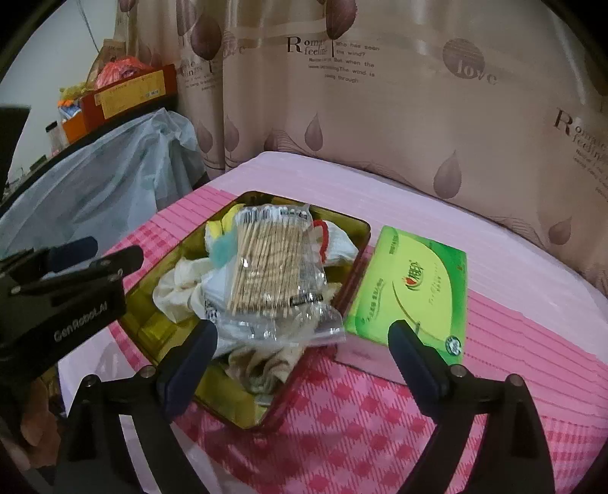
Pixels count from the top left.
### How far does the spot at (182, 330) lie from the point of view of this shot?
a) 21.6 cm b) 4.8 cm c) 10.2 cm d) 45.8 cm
a)

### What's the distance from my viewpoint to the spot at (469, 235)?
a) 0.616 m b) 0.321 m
b)

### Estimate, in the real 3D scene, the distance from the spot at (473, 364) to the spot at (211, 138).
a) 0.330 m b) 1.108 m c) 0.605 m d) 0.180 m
c)

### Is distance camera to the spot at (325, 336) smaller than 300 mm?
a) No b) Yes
b)

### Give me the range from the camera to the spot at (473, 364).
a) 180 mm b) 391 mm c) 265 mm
a)

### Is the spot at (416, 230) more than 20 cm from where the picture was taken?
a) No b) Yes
b)

